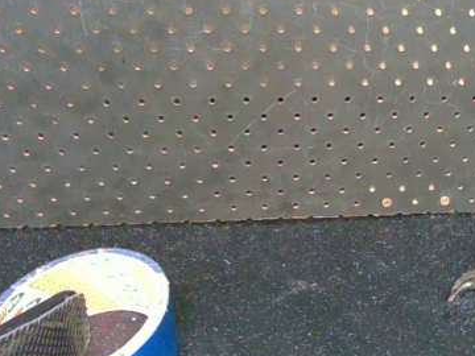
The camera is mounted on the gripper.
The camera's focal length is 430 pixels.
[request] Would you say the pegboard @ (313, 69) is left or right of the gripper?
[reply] That's right.
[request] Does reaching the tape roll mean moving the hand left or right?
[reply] Left, I think.
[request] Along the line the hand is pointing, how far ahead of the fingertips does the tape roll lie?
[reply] Roughly 127 millimeters.
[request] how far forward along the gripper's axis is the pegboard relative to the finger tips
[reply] Approximately 257 millimeters.
